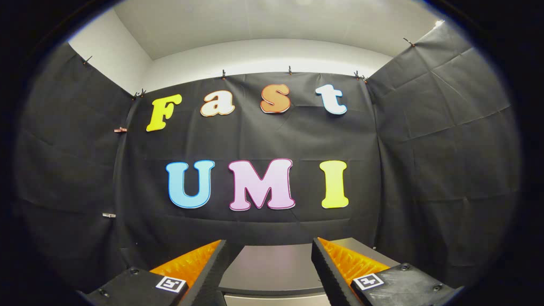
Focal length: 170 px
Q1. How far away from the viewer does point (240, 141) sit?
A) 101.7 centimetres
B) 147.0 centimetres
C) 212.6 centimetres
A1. A

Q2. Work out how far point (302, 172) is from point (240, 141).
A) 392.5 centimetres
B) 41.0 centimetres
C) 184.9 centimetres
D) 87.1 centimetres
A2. B

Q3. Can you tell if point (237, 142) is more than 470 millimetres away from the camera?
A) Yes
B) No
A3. A

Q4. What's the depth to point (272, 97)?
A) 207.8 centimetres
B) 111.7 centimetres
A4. B

